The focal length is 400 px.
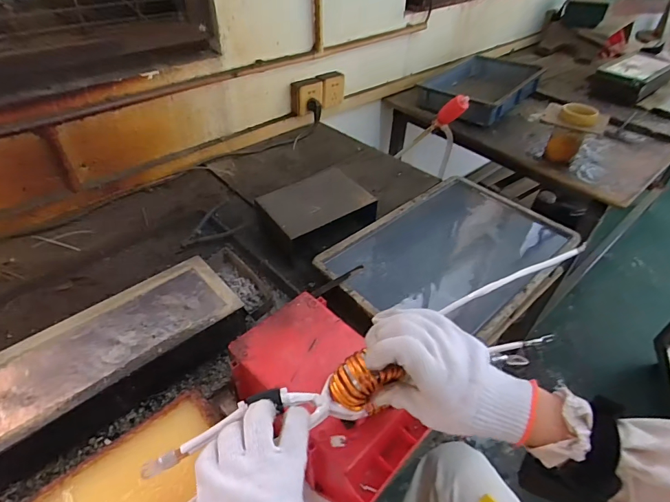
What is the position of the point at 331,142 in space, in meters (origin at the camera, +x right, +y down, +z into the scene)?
(-0.011, -0.320, 1.177)

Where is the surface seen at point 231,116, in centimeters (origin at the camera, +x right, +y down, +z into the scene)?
(-28.1, -36.4, 107.9)

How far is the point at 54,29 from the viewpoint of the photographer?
0.74 metres

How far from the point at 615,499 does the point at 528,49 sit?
7.110 ft

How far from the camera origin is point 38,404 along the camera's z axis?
1.560ft

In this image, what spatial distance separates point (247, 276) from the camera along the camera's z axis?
64.4cm

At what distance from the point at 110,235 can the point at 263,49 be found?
1.978 ft

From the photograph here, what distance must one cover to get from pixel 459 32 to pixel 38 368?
1703 mm

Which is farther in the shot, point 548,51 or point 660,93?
point 548,51

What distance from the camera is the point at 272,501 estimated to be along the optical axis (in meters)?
0.29

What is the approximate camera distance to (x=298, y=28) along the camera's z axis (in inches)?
42.10

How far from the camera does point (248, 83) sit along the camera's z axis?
3.470 feet

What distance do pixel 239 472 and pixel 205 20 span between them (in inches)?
37.23

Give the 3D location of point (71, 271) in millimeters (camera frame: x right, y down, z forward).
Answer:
(-492, 39, 744)

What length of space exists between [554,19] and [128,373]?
2.39 metres

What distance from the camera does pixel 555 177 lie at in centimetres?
112.2

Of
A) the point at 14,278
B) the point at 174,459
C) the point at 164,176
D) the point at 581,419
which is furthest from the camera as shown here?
the point at 164,176

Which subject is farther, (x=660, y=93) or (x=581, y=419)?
(x=660, y=93)

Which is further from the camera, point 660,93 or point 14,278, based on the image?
point 660,93

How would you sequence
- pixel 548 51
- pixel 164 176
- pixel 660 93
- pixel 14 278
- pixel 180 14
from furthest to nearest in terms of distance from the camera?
pixel 548 51 → pixel 660 93 → pixel 164 176 → pixel 180 14 → pixel 14 278

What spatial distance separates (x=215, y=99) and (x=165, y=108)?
13.6 cm

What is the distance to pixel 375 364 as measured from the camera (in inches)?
13.18

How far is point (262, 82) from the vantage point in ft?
3.57
